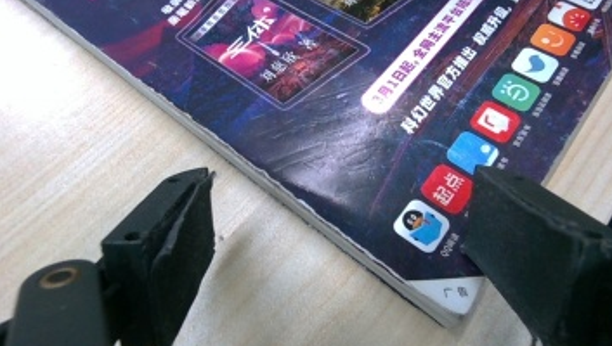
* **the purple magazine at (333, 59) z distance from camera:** 14 cm.
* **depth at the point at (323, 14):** 15 cm.
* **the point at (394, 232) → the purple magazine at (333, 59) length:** 7 cm.
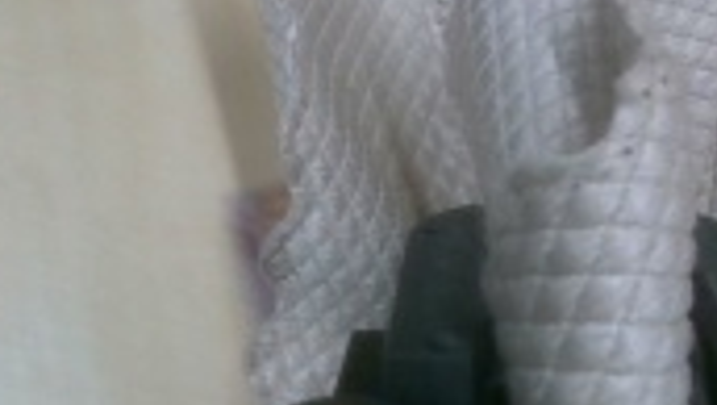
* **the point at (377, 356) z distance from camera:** 8 cm.
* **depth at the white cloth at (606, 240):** 7 cm.
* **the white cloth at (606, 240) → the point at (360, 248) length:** 3 cm.
